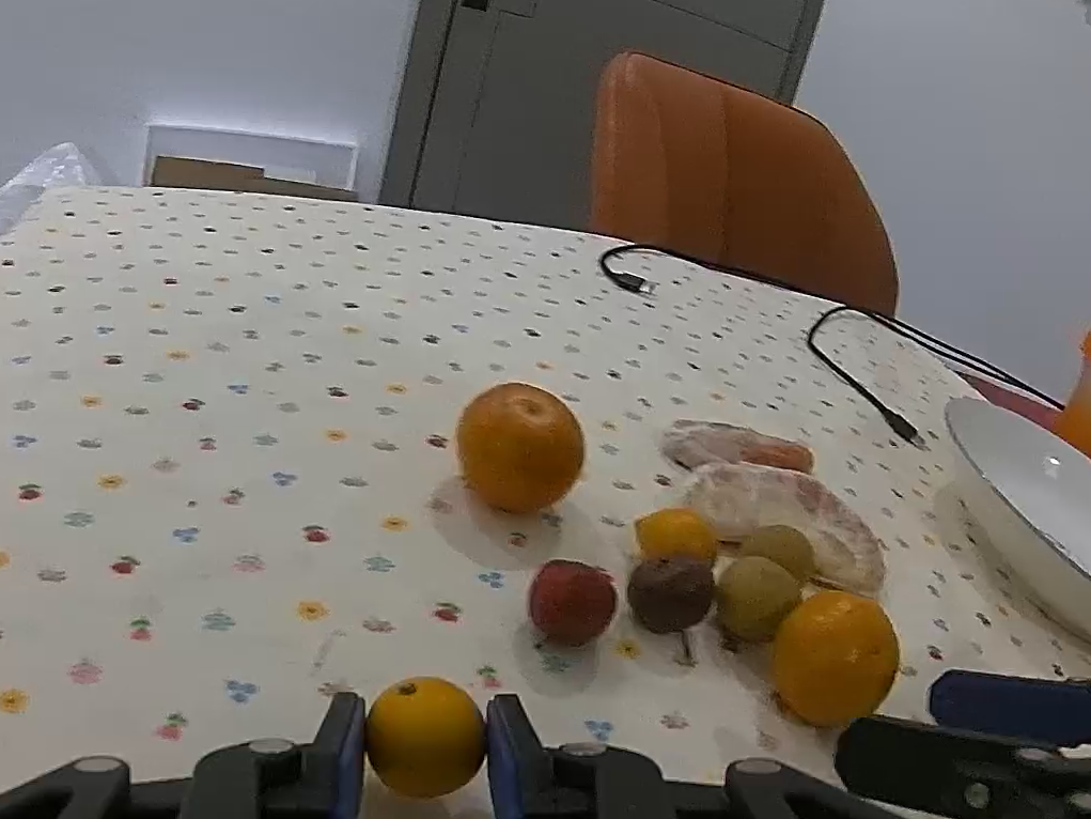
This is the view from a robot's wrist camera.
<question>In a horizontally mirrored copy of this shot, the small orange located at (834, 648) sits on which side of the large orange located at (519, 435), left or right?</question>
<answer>Left</answer>
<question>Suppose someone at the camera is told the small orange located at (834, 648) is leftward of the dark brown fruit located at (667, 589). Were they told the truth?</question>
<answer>No</answer>
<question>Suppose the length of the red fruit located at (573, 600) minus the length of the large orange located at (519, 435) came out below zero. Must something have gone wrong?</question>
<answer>No</answer>
